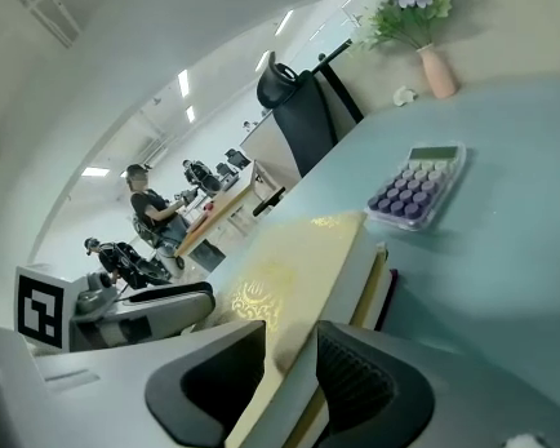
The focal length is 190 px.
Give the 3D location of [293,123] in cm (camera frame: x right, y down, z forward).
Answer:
(5.9, -46.1, 82.6)

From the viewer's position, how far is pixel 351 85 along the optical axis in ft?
1.907

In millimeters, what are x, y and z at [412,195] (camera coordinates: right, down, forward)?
(153, -33, 195)

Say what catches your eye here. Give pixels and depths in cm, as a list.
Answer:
- calculator (418,183): 19.7 cm

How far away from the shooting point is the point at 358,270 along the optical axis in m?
0.125

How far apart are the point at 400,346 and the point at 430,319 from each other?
0.107m

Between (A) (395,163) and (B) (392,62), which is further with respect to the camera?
(B) (392,62)

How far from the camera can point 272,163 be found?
5.921 feet

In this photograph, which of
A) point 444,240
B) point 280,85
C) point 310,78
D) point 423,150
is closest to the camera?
point 444,240

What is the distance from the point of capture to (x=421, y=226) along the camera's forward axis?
0.177m

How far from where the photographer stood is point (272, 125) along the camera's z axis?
1.218m

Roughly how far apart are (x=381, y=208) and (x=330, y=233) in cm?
12.1

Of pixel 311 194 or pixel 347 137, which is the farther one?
pixel 347 137

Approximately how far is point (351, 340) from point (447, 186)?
0.713 feet

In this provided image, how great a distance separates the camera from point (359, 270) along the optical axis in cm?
12.5

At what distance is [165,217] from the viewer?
168.3 cm

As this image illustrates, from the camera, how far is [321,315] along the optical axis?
108mm

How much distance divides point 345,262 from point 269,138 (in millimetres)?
1485
